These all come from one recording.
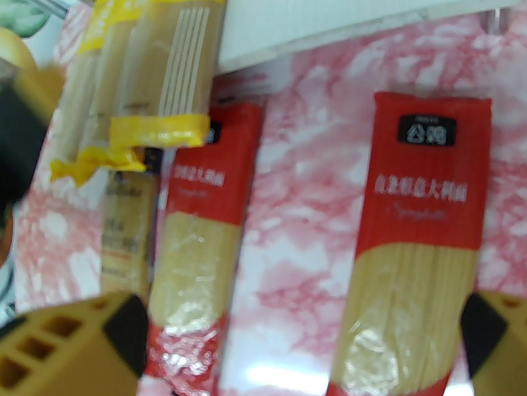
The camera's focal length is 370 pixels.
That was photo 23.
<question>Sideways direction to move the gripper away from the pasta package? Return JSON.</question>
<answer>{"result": "left"}</answer>
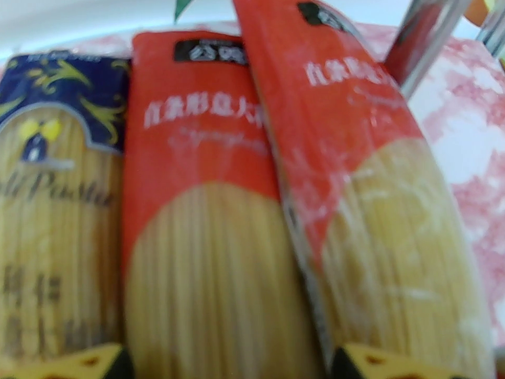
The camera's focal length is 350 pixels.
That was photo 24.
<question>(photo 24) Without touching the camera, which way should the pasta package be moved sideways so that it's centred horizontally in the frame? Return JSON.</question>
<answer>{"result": "left"}</answer>
